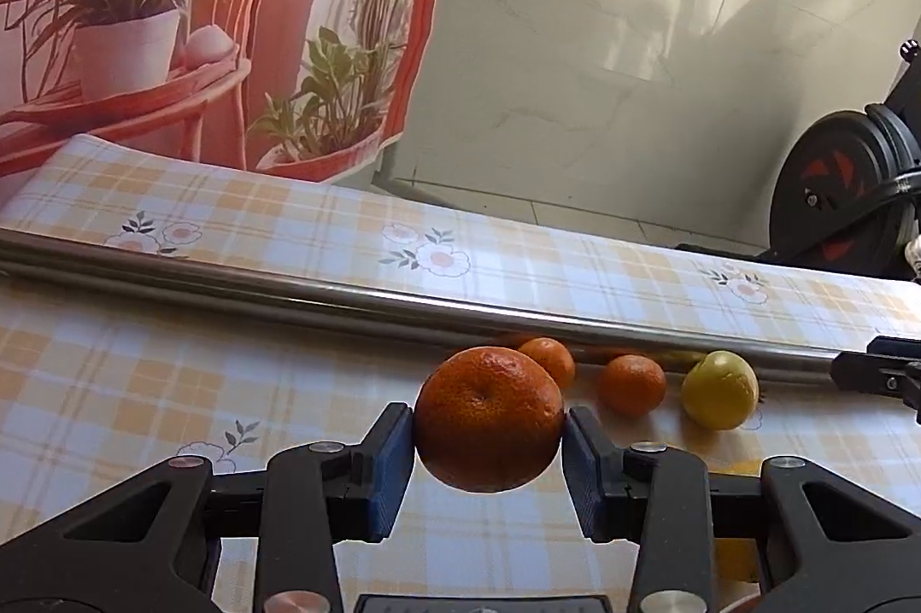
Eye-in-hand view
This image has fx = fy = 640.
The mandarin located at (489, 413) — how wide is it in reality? approx. 1.2 in
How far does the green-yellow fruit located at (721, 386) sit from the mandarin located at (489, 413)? approx. 10.3 in
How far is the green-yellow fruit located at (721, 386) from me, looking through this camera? approx. 13.6 in
